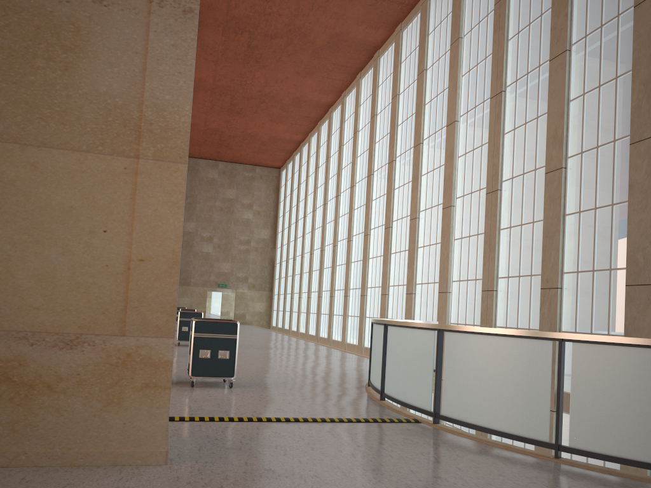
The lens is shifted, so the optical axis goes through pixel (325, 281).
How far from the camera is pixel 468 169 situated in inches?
861

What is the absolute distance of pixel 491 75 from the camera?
20502mm

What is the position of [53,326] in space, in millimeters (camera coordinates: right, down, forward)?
(-3033, 513, 6263)

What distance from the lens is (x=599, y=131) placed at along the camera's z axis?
49.7 ft

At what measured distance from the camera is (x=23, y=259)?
244 inches

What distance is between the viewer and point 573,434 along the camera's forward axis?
772cm

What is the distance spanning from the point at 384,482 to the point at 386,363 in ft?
19.0

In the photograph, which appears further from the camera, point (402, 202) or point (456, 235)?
point (402, 202)

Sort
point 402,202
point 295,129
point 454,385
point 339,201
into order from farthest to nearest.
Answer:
1. point 295,129
2. point 339,201
3. point 402,202
4. point 454,385

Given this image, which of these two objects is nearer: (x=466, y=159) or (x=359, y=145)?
(x=466, y=159)

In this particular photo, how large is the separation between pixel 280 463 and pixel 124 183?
3803 mm

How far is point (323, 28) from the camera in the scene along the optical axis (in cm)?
3079

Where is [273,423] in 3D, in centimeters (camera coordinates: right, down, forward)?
(-85, 233, 918)

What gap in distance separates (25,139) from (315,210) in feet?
129

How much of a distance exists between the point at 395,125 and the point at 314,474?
83.6 feet

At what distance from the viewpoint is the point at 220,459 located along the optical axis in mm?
6859

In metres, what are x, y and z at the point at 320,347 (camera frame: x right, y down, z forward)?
(-0.25, 3.47, 29.09)

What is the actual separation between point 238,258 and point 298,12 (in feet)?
113

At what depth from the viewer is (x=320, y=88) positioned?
1536 inches

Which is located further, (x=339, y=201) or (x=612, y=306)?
(x=339, y=201)

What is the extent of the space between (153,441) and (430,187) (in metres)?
20.7

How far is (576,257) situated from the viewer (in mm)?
15666

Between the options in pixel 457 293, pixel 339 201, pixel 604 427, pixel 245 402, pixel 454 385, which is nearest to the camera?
pixel 604 427
